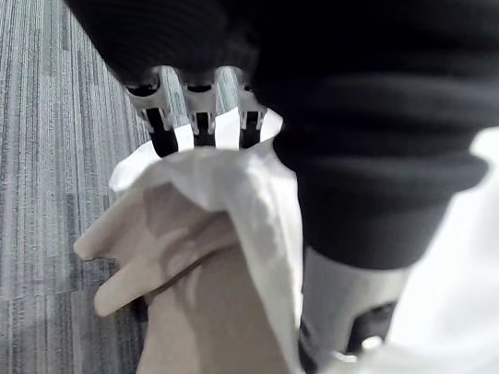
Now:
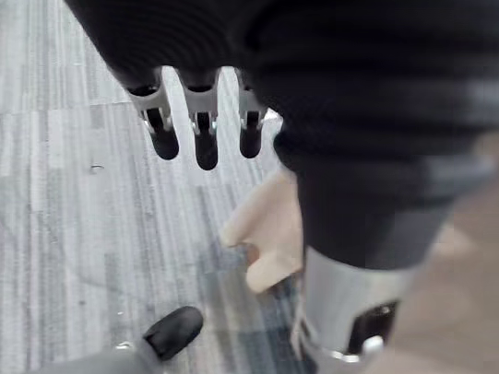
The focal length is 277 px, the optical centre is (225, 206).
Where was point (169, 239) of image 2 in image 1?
[15, 249]
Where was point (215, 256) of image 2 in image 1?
[73, 274]
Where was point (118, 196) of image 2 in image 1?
out of view
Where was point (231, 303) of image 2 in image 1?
[81, 328]
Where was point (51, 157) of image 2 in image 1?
out of view
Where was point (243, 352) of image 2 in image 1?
out of view
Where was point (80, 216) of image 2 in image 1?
out of view
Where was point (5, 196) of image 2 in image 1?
out of view
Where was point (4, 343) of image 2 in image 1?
out of view
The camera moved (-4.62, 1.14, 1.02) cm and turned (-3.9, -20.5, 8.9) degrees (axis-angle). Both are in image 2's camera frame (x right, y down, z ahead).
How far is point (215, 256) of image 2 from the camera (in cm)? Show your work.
Match in image 1: (73, 274)
Lens distortion: small
Without the rotation = (73, 274) rotated by (3.9, 20.5, -8.9) degrees = (195, 261)
Parallax in x = 195 - 215 = -20 px
Pixels from centre = 195 - 225 = -30 px
Depth = (focal length * move right - pixels from centre * move ahead) / parallax = (277 * (-4.62) - (-30) * 1.02) / (-20) = (-1279.74 - (-30.6)) / (-20) = -1249.14 / (-20) = 62.5 cm
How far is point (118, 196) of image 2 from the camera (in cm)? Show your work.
Match in image 1: out of view, so can't triangulate
Depth by eye ≈ 65.3 cm
